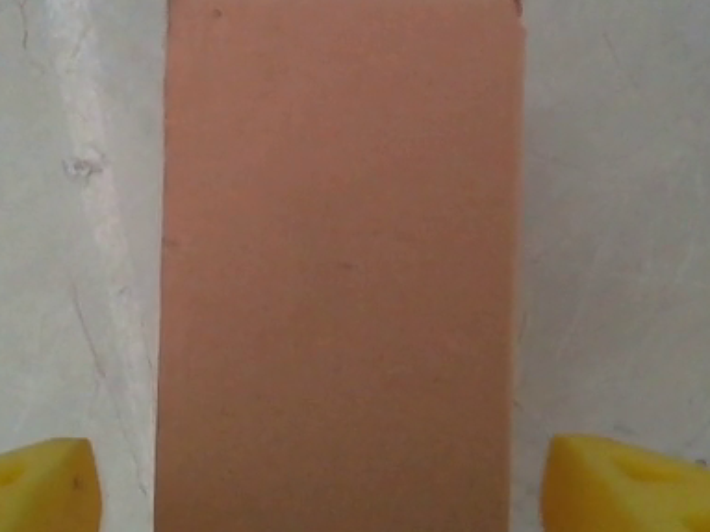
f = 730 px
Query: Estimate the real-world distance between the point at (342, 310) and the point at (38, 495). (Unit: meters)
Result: I'd say 0.038 metres.
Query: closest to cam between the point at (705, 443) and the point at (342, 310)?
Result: The point at (342, 310) is closest.
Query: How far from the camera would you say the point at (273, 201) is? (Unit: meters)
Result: The camera is 0.081 metres from the point at (273, 201).
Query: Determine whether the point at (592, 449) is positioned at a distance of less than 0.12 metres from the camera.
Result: yes
